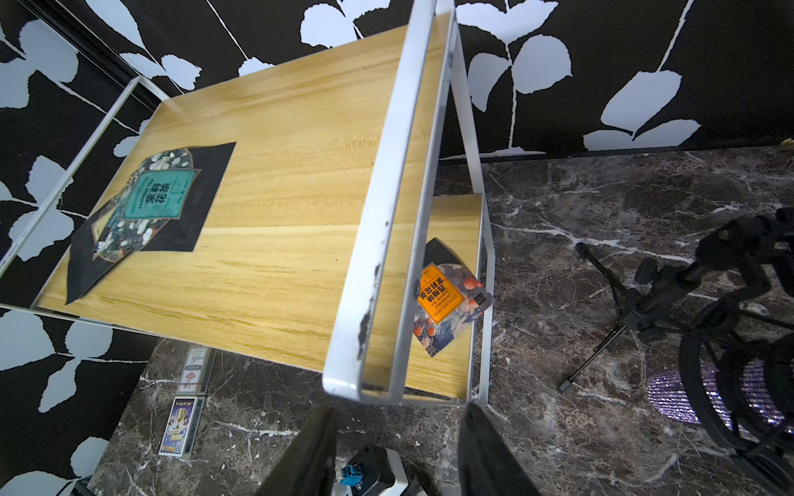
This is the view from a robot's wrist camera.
> Which side would I find the small black tripod on relative to my fingers, left or right?
right
> Depth of the small black tripod from the viewer? A rough figure will do.
223 mm
